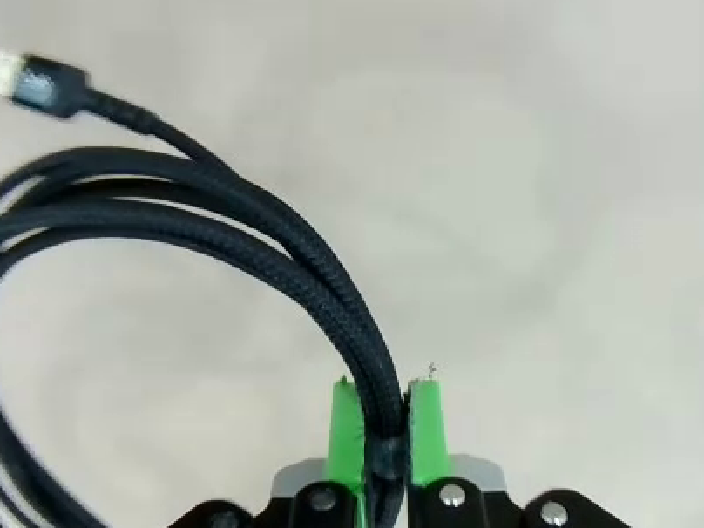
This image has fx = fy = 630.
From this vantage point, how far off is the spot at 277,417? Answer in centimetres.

28.5cm.

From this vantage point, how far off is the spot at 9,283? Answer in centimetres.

25.7cm.

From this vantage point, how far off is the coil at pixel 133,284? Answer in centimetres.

25.7cm.

